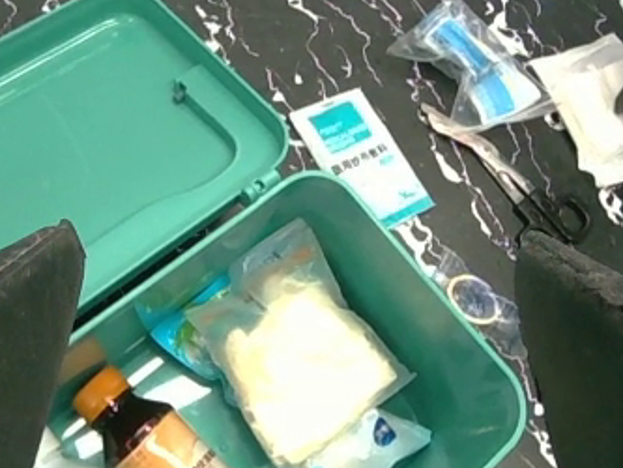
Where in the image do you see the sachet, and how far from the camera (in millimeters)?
[362,154], 496 millimeters

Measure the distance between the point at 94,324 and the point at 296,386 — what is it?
120 mm

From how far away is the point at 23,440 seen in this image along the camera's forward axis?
0.125 m

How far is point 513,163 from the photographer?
525 mm

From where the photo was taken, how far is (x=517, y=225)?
0.510 metres

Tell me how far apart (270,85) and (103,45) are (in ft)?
0.438

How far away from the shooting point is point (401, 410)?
43.6cm

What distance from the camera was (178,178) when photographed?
37.0 centimetres

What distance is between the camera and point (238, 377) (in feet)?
1.263

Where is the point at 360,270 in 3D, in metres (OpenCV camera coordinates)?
(0.026, 0.019, 0.395)

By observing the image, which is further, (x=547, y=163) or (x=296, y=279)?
(x=547, y=163)

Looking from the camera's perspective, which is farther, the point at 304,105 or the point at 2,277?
the point at 304,105

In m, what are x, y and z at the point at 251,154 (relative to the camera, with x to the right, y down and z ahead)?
(-0.030, -0.041, 0.369)

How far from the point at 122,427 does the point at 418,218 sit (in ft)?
0.755

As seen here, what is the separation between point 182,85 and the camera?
39.1 centimetres

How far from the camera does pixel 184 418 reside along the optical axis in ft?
1.362

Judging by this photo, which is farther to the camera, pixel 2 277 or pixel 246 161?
pixel 246 161

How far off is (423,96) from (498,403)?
250 mm
